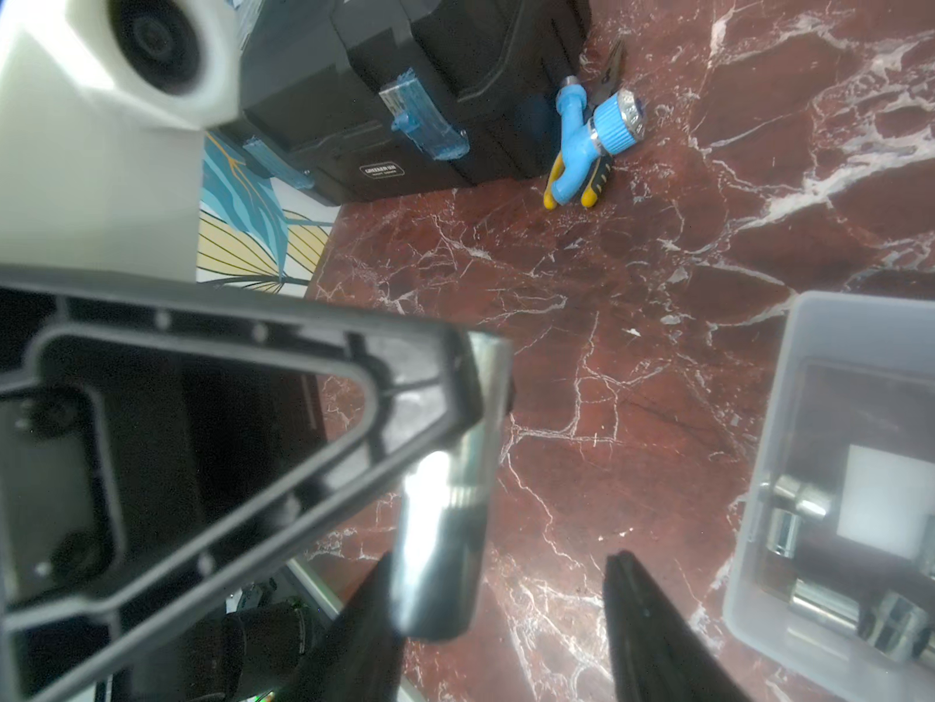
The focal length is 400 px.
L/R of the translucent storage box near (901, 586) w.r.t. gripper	Right.
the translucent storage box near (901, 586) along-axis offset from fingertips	2.4 inches.
